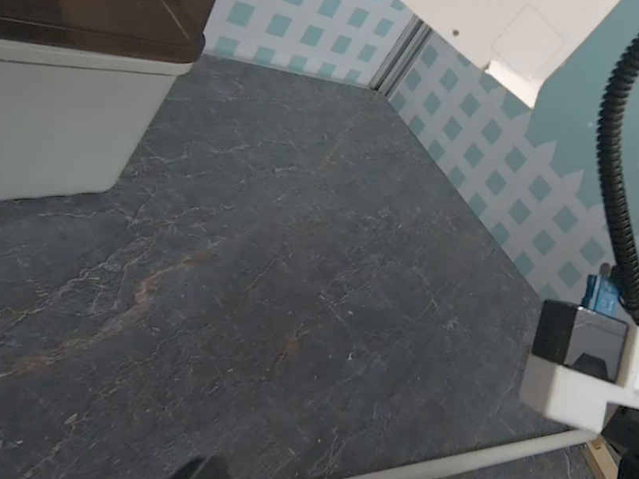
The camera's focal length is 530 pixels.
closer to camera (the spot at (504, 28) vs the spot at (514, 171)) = The spot at (504, 28).
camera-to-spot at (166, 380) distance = 392mm.
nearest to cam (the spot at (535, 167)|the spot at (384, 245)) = The spot at (384, 245).
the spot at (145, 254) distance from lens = 452mm.
